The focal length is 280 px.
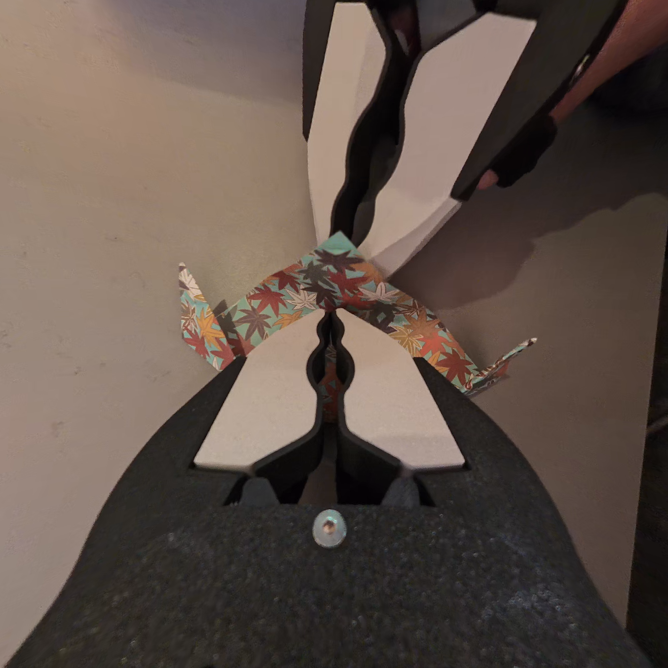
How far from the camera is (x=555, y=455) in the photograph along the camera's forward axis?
0.134 metres

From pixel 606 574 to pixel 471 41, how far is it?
0.211 m

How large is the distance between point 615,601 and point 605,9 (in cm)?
20.9

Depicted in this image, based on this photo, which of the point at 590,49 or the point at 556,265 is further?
the point at 556,265

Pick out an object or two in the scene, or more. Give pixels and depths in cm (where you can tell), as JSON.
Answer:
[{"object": "folded paper", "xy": [285, 300], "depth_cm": 14.8}, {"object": "black fingerless glove", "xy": [524, 151]}, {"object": "cream table", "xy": [108, 180], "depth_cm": 16.1}]

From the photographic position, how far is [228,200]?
0.158 m

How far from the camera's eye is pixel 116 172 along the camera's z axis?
161 mm

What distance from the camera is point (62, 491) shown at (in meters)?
0.133

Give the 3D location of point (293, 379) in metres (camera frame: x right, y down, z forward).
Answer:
(-0.012, 0.014, 0.086)

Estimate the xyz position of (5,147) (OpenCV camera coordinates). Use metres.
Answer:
(-0.193, -0.109, 0.164)

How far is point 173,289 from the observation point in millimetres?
150

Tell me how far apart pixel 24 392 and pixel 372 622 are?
0.191 metres

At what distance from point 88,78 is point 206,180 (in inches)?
4.09

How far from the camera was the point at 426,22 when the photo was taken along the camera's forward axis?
0.176 metres

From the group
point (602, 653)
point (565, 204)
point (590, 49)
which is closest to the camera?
point (602, 653)

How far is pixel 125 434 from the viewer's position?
138 mm

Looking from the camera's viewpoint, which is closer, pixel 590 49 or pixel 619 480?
pixel 590 49

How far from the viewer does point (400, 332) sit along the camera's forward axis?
0.475 ft
